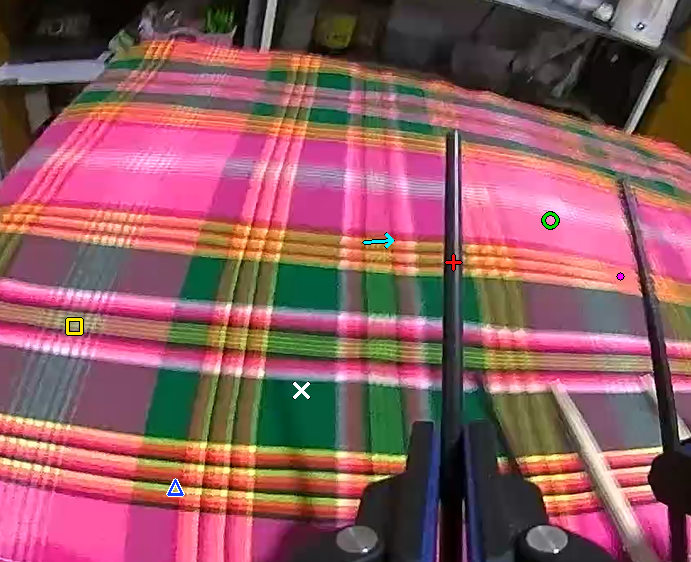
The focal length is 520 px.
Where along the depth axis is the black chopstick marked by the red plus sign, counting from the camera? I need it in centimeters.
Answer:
Roughly 16.4 centimeters
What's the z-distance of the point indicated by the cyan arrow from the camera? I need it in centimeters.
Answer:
Roughly 31.0 centimeters
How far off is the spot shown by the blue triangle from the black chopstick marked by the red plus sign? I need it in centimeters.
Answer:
Roughly 13.6 centimeters
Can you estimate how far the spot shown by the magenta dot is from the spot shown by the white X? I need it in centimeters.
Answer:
Roughly 23.1 centimeters
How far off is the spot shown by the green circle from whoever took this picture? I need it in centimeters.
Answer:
Roughly 35.2 centimeters
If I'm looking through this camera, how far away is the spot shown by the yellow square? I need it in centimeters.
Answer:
Roughly 23.2 centimeters
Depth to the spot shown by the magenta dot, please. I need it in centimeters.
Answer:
Roughly 31.9 centimeters
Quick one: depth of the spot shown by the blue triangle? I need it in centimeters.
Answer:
Roughly 18.6 centimeters
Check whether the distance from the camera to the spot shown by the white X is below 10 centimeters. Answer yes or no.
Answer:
No
